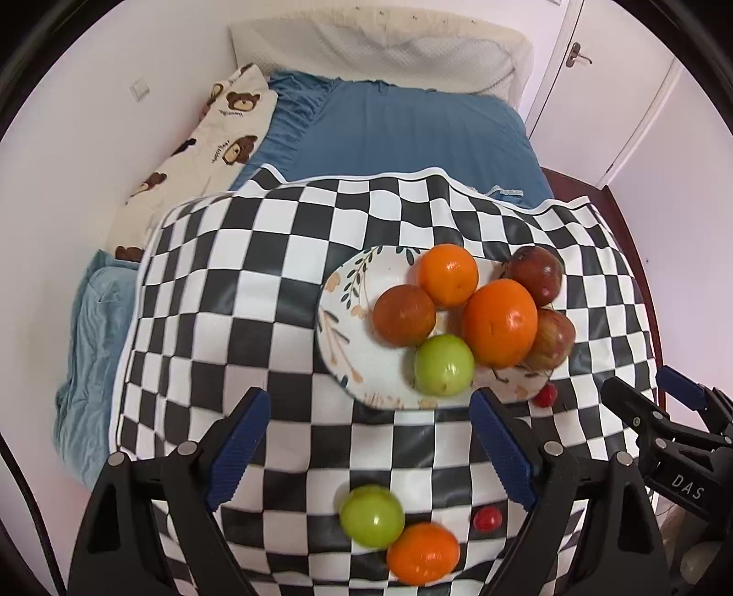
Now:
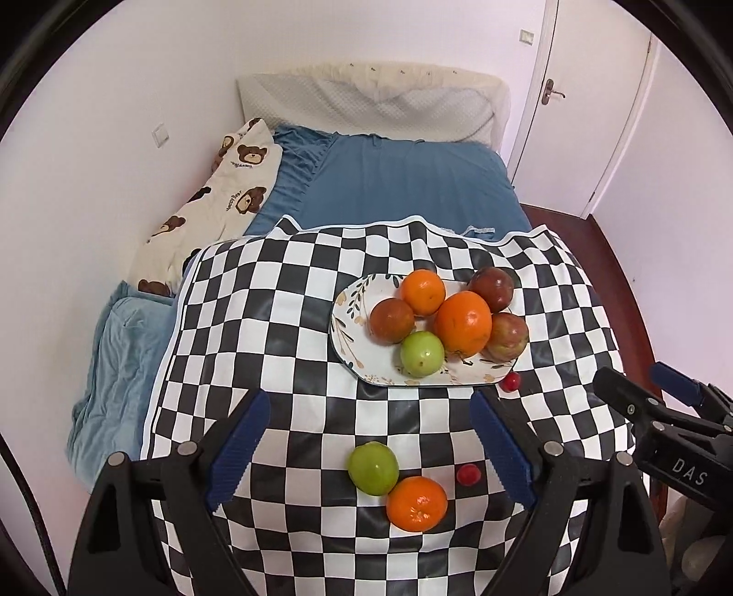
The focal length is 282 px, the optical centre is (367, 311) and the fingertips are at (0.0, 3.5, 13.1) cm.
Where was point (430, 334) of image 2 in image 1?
[457, 340]
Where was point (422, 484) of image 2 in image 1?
[431, 537]
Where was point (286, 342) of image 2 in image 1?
[255, 346]
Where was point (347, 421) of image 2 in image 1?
[339, 452]
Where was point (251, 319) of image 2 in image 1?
[209, 313]
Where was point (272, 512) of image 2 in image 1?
[251, 556]
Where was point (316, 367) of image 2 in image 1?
[296, 382]
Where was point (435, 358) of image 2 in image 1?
[463, 377]
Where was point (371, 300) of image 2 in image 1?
[375, 283]
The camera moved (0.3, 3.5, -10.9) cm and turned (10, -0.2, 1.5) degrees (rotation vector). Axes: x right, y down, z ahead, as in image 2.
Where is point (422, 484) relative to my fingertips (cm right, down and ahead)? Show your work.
Match in image 1: (431, 537)
Lens distortion: too large to triangulate
Depth ≈ 24.6 cm
Right of the camera ≈ 5.6 cm
Down from the camera ≈ 17.8 cm
Offset = (right, down, depth) - fingertips = (5.6, 17.8, 24.6) - (0.0, 3.5, 13.1) = (5.6, 14.3, 11.5) cm
Is that point where the fingertips would close? no
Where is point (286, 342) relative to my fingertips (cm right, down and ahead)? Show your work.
Match in image 1: (255, 346)
Lens distortion: small
Corrected for the turn = (255, 346) rotated by (-10, 0.2, -1.5) degrees = (253, 401)
Shift in y = 401 - 342 = 59 px
Pixels from centre = 401 - 311 = 90 px
Depth = (focal length · move down - pixels from centre · move ahead) / shift = (282 · 3.5 - 90 · (-10.9)) / 59 = (987 - (-981)) / 59 = 1968 / 59 = 33.4 cm
Right of the camera ≈ -9.9 cm
Down from the camera ≈ 3.8 cm
Offset = (right, down, depth) - fingertips = (-9.9, 3.8, 33.4) - (0.0, 3.5, 13.1) = (-9.9, 0.3, 20.3) cm
Is that point where the fingertips would close? no
